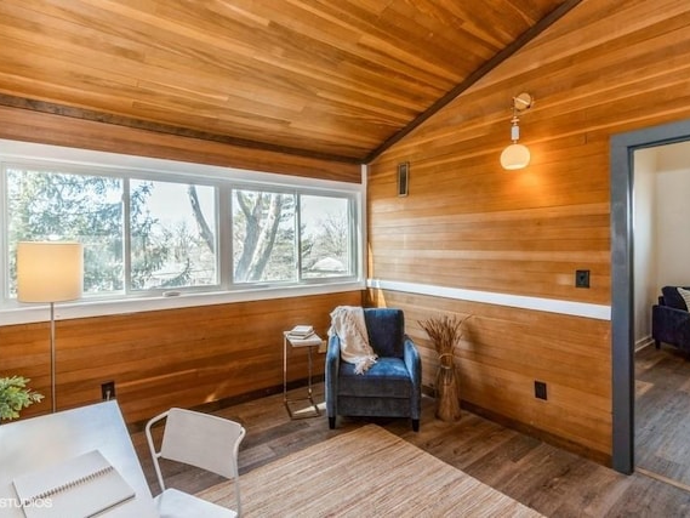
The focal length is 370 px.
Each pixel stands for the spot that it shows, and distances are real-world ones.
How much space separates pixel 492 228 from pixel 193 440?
255cm

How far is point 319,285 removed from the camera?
12.9 ft

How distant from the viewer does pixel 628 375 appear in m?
2.35

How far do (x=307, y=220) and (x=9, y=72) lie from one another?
8.22 feet

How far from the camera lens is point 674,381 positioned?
3.73 meters

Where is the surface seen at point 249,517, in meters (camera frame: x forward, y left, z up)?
(1.96, 0.51, -1.37)

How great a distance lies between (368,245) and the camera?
4.28 metres

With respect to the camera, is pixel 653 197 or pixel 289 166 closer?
pixel 289 166

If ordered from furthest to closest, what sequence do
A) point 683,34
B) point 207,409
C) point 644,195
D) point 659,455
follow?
point 644,195 > point 207,409 > point 659,455 > point 683,34

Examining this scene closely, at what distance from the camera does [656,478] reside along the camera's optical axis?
232cm

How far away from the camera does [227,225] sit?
11.0ft

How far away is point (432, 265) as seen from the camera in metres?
3.52

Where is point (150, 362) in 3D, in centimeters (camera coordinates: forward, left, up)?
(291, 154, -82)

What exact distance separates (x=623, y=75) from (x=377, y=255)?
252 centimetres

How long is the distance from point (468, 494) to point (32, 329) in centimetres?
297

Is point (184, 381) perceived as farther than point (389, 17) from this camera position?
Yes

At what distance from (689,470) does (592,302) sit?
1.16m

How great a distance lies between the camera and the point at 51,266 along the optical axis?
1.93 m

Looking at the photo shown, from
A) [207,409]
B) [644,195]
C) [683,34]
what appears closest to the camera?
[683,34]

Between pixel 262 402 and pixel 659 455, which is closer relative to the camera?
pixel 659 455

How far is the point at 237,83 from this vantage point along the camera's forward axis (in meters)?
2.68

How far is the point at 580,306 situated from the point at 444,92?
2.05 meters

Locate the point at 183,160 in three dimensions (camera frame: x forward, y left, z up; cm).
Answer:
(304, 133, 81)
